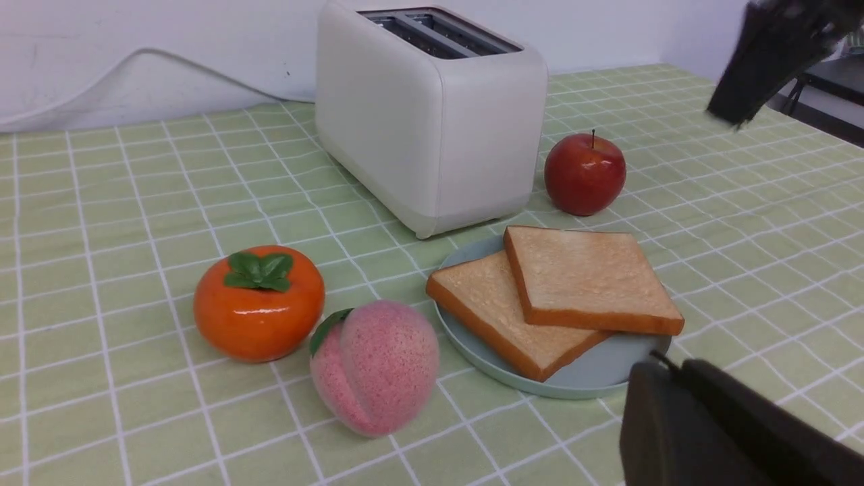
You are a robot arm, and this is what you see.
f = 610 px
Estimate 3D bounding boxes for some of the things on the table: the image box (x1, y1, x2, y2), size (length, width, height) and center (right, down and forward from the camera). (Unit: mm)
pink peach: [310, 300, 439, 437]; [74, 54, 73]; [-35, 83, 364] mm

